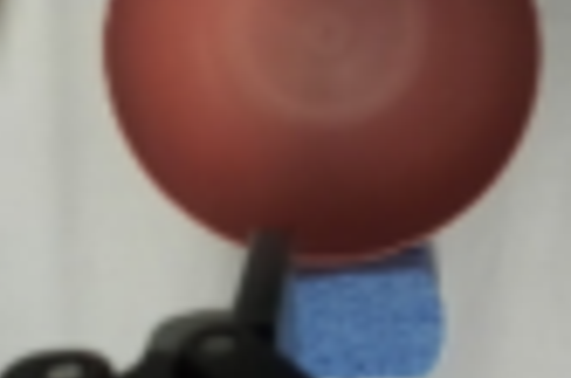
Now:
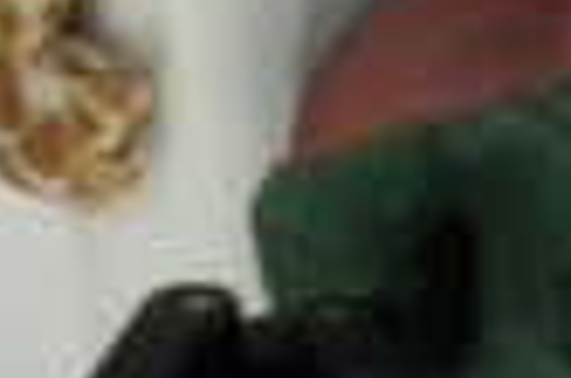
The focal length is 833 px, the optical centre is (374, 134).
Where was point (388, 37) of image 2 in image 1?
out of view
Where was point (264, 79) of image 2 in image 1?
out of view
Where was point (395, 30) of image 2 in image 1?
out of view
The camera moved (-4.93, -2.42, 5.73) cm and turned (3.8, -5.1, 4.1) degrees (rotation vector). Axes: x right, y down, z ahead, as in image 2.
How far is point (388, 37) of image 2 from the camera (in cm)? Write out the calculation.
In image 1: out of view, so can't triangulate
Estimated depth: about 29.6 cm
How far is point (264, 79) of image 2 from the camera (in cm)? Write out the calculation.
In image 1: out of view, so can't triangulate
Estimated depth: about 33.0 cm
